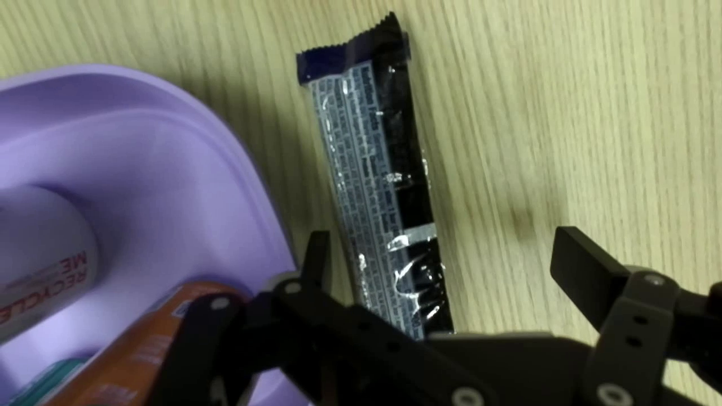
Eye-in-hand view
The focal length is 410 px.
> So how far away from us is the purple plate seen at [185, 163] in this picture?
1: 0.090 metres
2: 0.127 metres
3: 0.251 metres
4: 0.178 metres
4: 0.178 metres
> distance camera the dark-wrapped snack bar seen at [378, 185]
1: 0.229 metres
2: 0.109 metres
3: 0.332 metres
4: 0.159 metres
4: 0.159 metres
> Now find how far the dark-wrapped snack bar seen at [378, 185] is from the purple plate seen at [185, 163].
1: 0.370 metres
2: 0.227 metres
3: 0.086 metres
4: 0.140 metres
3: 0.086 metres
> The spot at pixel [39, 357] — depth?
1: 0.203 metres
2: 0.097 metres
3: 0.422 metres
1: 0.203 metres
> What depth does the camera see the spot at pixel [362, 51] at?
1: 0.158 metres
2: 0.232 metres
1: 0.158 metres
